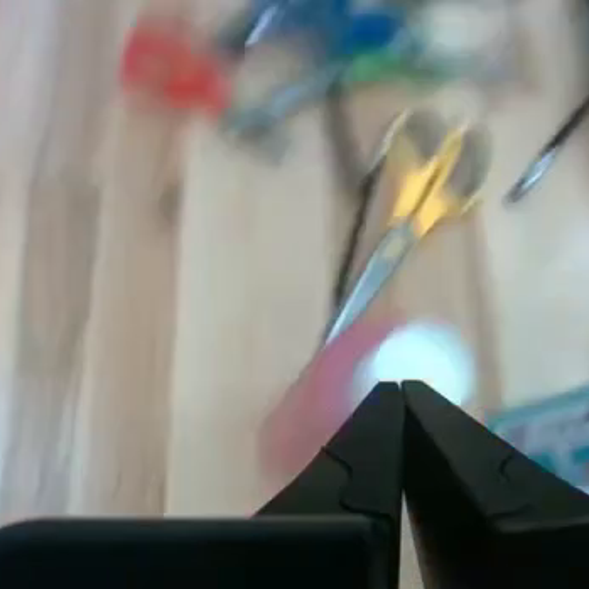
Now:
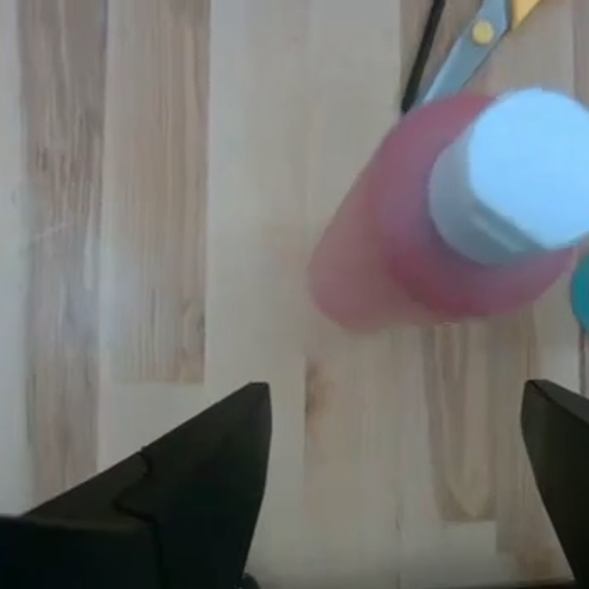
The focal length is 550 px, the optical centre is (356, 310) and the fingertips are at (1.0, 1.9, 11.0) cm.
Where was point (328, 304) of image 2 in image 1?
[270, 464]
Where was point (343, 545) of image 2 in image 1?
out of view
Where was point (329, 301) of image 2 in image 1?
[271, 462]
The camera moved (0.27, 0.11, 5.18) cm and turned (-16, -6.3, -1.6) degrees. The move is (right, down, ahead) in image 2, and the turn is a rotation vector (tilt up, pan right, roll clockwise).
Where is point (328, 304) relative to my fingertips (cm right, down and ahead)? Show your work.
Same point in image 1: (270, 464)
Lens distortion: small
Corrected for the turn = (270, 464) rotated by (16, 6.3, 1.6) degrees = (332, 304)
Parallax in x = 332 - 328 = 4 px, too small to triangulate
Depth by eye ≈ 23.5 cm
Right of the camera = (x - centre x) · depth / focal length = (328 - 356) · 23.5 / 550 = -1.2 cm
Down from the camera = (y - centre y) · depth / focal length = (304 - 310) · 23.5 / 550 = -0.3 cm
From the fingertips = (right, down, depth) - fingertips = (-1.2, -0.3, 23.5) - (1.0, 1.9, 11.0) = (-2.2, -2.2, 12.5) cm
If I closed now, would that point be between the fingertips? no
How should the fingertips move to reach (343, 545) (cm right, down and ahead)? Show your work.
Same point in image 1: out of view, so can't triangulate
Depth by eye ≈ 24.9 cm
Right of the camera = (x - centre x) · depth / focal length = (343 - 356) · 24.9 / 550 = -0.6 cm
Down from the camera = (y - centre y) · depth / focal length = (545 - 310) · 24.9 / 550 = 10.6 cm
From the fingertips = (right, down, depth) - fingertips = (-0.6, 10.6, 24.9) - (1.0, 1.9, 11.0) = (-1.6, 8.7, 13.9) cm
If I closed now, would that point be between the fingertips? no
